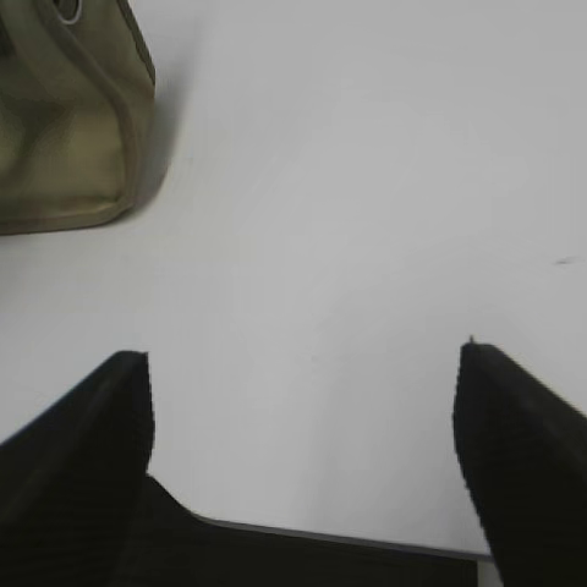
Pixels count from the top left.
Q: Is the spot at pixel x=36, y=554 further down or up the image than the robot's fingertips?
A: down
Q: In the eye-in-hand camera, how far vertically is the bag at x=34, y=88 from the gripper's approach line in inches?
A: up: 0.9 inches
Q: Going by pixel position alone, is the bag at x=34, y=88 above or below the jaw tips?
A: above
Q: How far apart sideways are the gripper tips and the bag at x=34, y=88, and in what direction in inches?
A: left: 6.2 inches
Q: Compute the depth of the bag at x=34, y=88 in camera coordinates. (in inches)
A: 14.5 inches
